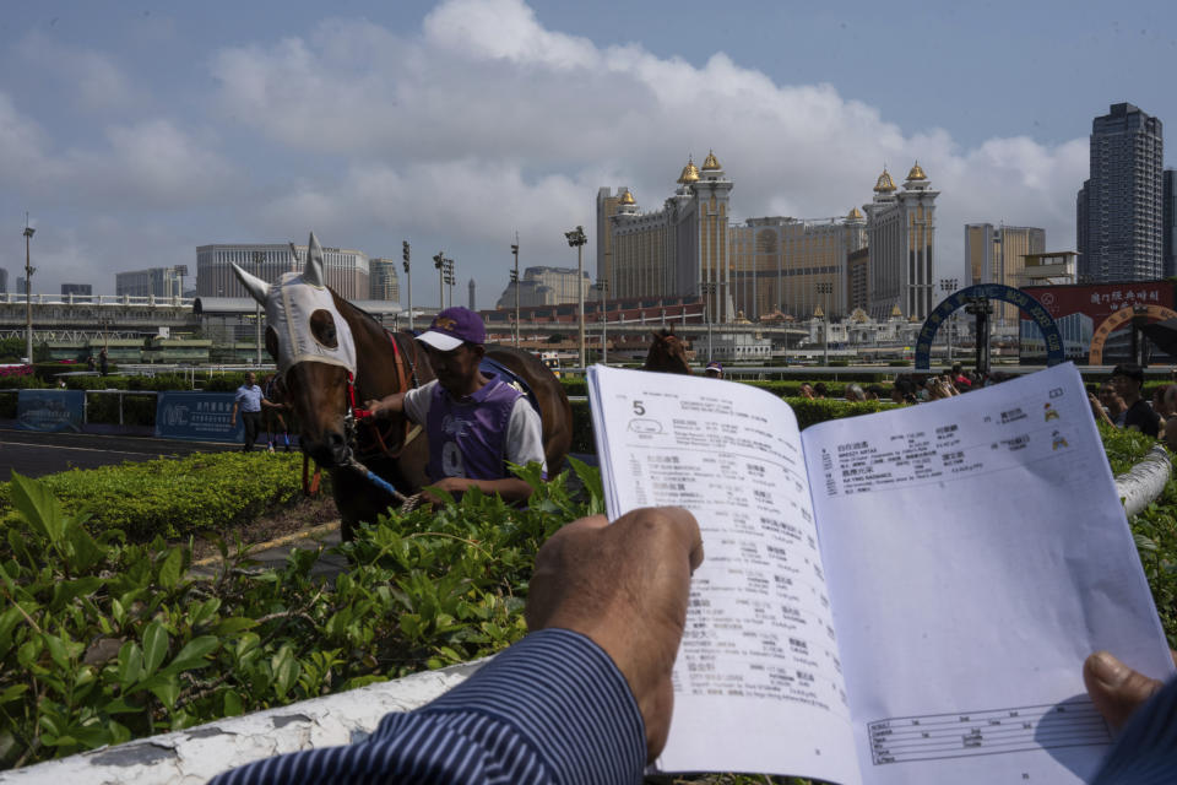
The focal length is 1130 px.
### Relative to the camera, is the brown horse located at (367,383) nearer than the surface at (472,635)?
no

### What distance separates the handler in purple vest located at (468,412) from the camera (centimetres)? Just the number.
375.5

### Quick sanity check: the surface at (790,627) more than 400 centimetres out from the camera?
no

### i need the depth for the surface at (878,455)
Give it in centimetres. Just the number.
195.1

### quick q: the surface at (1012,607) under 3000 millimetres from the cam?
yes

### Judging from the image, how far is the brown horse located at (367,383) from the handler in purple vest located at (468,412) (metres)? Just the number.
0.405

